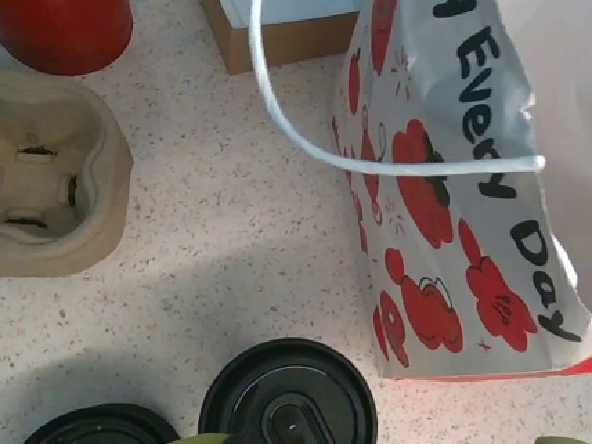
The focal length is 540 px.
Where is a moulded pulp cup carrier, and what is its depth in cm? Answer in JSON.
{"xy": [22, 190], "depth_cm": 31.7}
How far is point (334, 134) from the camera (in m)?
0.42
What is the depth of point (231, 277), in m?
0.38
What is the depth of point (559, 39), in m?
0.30
